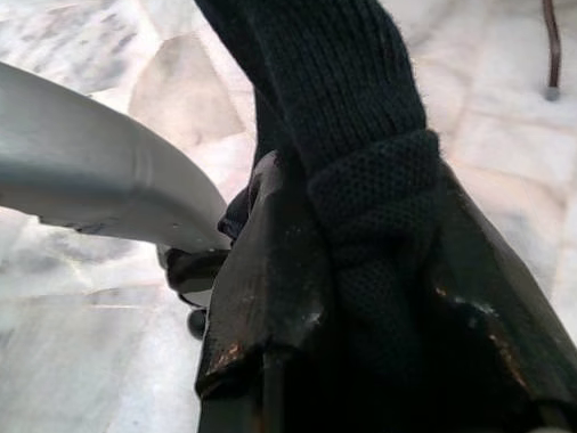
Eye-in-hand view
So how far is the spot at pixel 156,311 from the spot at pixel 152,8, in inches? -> 30.9 in
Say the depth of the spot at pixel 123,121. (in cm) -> 33.3 cm
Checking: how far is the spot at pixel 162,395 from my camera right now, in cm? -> 81.8 cm
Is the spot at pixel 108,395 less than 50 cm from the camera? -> no
